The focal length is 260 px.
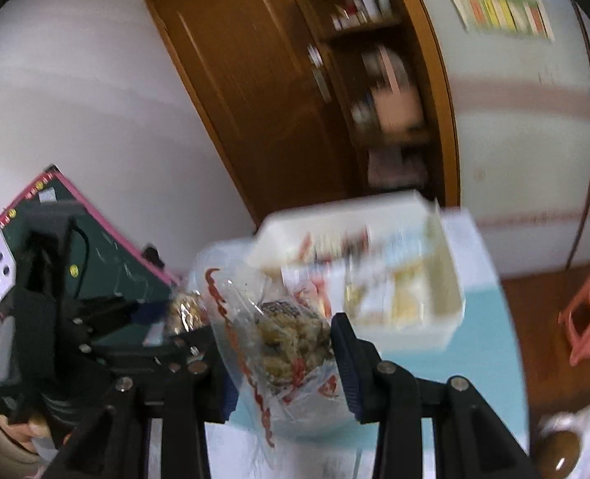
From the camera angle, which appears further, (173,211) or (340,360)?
(173,211)

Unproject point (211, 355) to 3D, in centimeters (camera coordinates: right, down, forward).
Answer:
(-3.0, 4.2, 8.2)

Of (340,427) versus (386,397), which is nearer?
(386,397)

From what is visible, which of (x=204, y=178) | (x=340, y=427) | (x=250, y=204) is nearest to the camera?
(x=340, y=427)

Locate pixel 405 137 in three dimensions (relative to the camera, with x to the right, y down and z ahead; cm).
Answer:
(38.1, -35.8, 76.8)

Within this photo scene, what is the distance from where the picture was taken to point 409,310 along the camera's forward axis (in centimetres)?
29.9

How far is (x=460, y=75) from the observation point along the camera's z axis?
50.9 cm

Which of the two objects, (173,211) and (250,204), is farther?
(250,204)

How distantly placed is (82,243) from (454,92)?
4.091ft

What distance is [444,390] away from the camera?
62 mm

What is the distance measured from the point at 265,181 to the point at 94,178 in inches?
43.90

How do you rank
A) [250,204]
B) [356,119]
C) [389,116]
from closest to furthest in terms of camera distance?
[389,116] < [356,119] < [250,204]

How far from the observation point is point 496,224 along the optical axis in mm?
768

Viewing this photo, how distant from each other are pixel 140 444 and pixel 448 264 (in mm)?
337

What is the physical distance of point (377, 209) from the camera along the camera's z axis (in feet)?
1.385

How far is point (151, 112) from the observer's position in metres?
1.088

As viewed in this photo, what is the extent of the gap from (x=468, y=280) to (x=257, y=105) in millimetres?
1430

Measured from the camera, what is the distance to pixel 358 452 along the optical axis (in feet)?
0.662

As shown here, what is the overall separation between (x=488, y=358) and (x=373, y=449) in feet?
0.593

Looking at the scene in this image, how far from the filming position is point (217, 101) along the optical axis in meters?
1.376

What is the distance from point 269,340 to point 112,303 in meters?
0.145

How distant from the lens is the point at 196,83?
1.310 metres

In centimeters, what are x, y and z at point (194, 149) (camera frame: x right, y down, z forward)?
(-61.0, -55.8, 139.9)
